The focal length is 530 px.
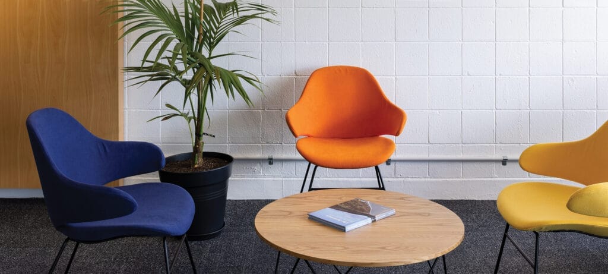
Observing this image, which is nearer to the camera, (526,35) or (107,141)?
(107,141)

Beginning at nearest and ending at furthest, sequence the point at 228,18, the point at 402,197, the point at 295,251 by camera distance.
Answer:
the point at 295,251
the point at 402,197
the point at 228,18

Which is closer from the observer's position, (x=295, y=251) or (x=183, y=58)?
(x=295, y=251)

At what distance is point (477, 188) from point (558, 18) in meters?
1.27

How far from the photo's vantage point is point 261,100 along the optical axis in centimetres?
370

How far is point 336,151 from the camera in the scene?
3.05m

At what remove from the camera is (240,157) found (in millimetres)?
3734

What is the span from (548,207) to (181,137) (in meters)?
2.45

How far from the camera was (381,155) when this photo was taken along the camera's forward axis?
118 inches

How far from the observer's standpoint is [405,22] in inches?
143

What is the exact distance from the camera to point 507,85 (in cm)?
367

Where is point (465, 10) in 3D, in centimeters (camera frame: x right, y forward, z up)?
(109, 360, 85)

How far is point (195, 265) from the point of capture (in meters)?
2.47

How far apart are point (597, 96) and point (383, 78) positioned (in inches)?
57.6

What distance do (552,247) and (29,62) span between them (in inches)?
136

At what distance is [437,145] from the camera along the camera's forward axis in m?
3.73

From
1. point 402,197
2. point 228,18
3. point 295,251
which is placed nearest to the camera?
point 295,251

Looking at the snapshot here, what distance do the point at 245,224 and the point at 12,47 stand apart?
199 cm

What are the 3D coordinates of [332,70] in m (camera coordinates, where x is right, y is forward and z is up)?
(0.18, 3.44, 0.43)

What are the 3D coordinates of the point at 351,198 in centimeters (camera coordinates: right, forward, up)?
(20, 227, -26)

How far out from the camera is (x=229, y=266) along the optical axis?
263 cm

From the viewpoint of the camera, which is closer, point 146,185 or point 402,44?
point 146,185

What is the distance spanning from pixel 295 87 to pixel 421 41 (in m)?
0.91
